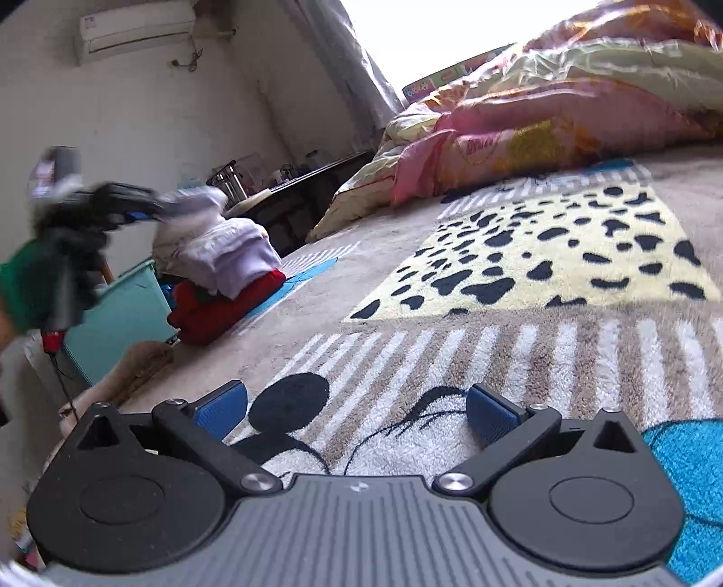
Q: What is the distance between the point at (271, 112) and the patterned blanket at (520, 253), measured point to point? Round it.
A: 86 inches
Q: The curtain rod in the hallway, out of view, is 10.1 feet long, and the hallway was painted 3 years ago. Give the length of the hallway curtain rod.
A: 10.1 feet
Q: The point at (284, 70) vs the patterned blanket at (520, 253): is the first one nearer the camera?
A: no
Q: Tell me which of the point at (625, 332) and the point at (301, 256) sits nearer to the lens.
A: the point at (625, 332)
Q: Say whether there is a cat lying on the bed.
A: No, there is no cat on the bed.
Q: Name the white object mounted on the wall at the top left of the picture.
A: an air conditioner
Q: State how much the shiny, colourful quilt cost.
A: can't tell from the photo
